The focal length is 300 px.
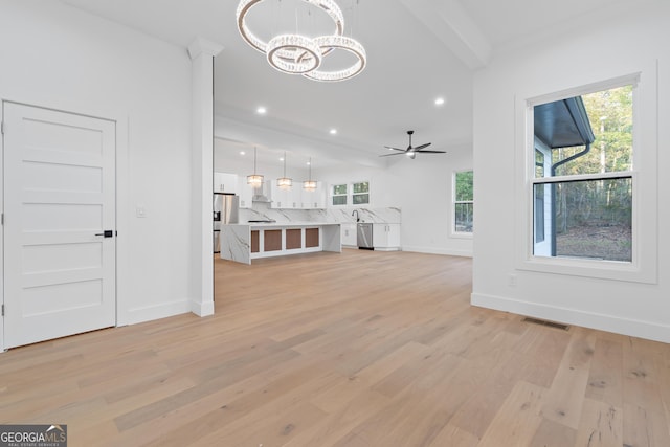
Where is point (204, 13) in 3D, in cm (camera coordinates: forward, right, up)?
(278, -122, 197)

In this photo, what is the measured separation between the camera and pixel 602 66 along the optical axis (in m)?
2.70

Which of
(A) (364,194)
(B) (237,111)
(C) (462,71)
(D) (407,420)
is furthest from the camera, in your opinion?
(A) (364,194)

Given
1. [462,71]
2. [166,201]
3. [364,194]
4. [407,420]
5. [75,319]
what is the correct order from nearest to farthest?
[407,420], [75,319], [166,201], [462,71], [364,194]

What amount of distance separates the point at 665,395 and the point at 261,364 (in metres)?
2.44

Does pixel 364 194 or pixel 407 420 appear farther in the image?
pixel 364 194

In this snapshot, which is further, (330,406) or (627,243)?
(627,243)

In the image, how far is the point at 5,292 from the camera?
234cm

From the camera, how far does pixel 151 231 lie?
3.04 meters

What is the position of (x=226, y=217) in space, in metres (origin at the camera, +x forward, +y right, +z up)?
(8.84, -3.22, 0.19)

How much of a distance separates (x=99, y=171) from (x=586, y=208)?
15.5ft

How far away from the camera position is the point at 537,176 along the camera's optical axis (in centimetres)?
314

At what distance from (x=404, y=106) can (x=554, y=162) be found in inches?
109

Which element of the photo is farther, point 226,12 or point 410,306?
point 410,306

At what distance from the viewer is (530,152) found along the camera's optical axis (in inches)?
124

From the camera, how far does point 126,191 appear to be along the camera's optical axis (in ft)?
9.43

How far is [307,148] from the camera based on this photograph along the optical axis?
7.11 metres

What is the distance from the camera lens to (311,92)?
471 cm

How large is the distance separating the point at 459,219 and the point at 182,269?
6.84m

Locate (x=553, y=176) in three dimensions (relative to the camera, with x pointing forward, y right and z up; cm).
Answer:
(310, 227, 49)

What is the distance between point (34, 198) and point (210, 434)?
8.14 feet

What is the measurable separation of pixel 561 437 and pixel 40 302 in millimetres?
3699

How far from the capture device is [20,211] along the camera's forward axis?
2.39 metres
